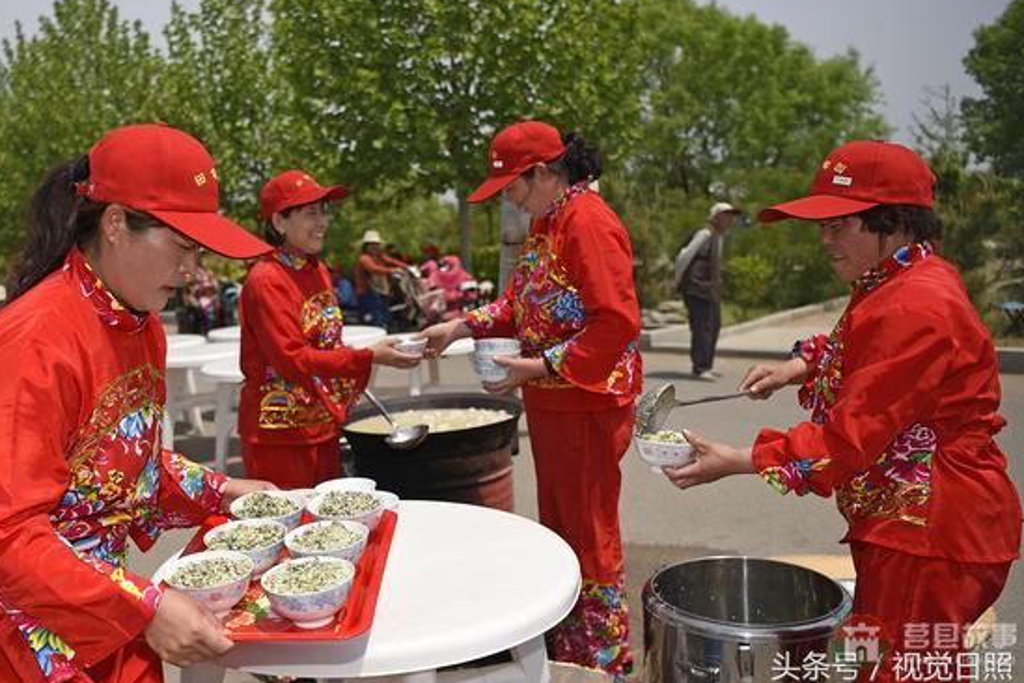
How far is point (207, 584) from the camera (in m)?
1.903
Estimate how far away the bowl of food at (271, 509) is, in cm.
238.7
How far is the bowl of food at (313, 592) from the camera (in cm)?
186.1
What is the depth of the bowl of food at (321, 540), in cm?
215.4
